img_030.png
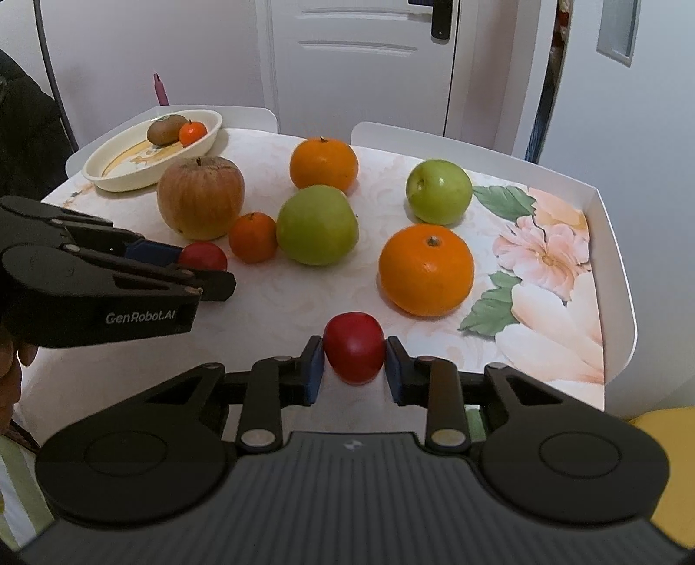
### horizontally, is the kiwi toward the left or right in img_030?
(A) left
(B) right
A

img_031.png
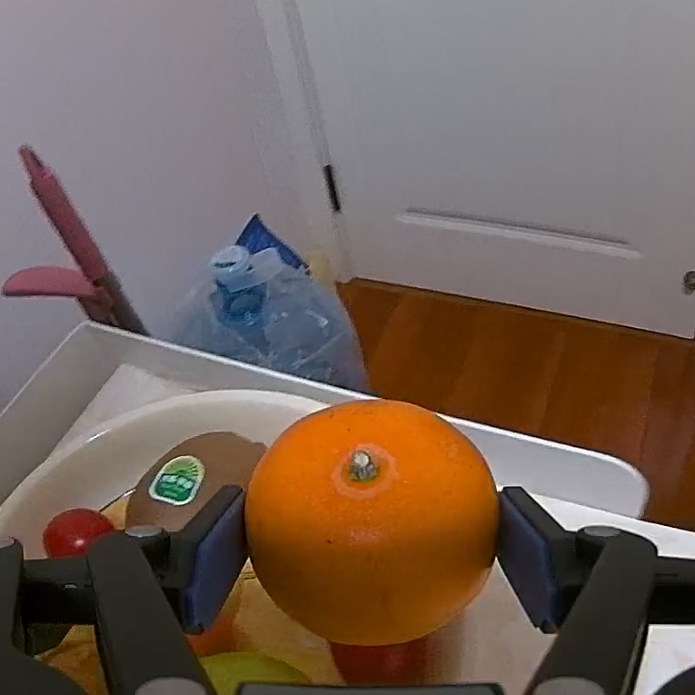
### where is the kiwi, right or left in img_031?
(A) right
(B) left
B

